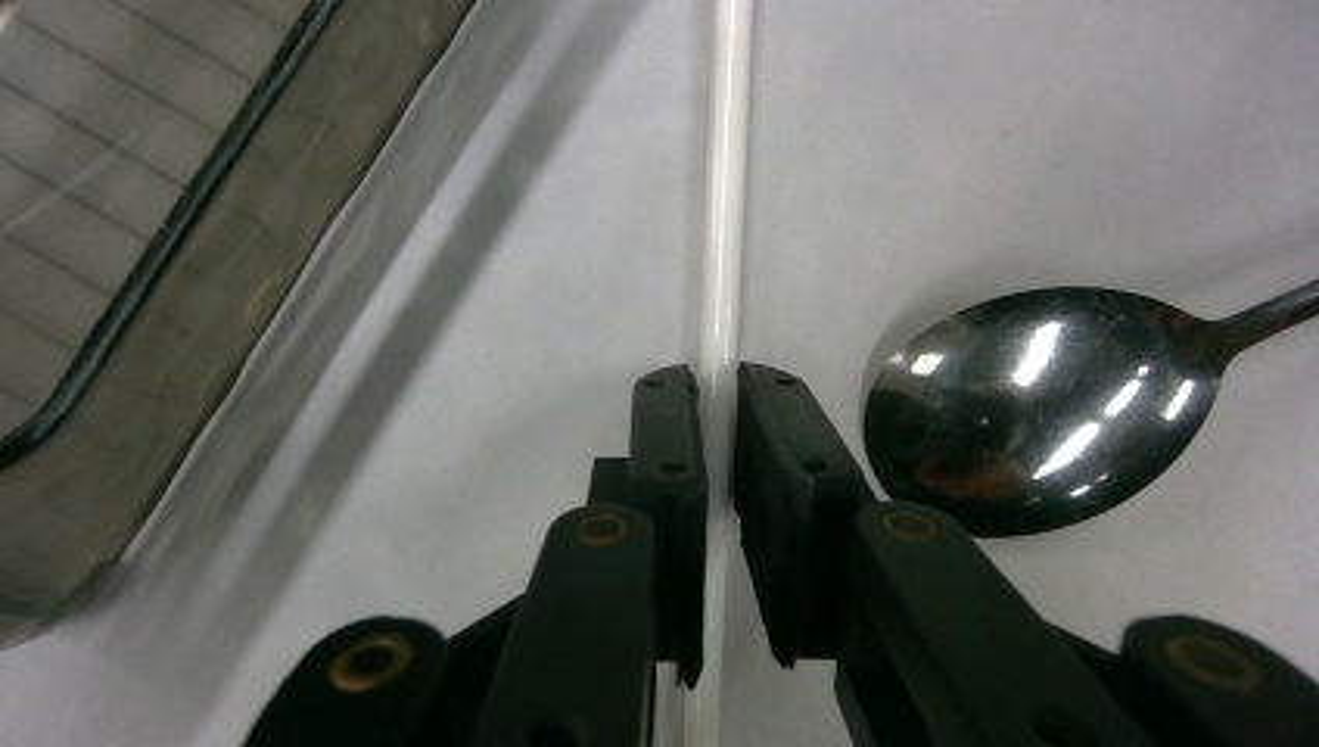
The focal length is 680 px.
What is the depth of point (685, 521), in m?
0.07
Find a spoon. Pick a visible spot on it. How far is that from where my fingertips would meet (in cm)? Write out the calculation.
Where the fingertips would meet: pixel (716, 419), depth ~ 11.4 cm
Spoon: pixel (1037, 406), depth ~ 10.5 cm
Ahead = object depth - fingertip depth = 10.5 - 11.4 = -0.9 cm
Right of the fingertips ~ 5.0 cm
Down from the fingertips ~ -0.3 cm
Distance = sqrt(ahead**2 + right**2 + down**2) = sqrt((-0.9)**2 + 5.0**2 + (-0.3)**2) = 5.1 cm
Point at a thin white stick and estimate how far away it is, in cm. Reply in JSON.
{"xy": [729, 73], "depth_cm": 11.6}
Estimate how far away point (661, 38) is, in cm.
11.6
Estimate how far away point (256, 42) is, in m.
0.11
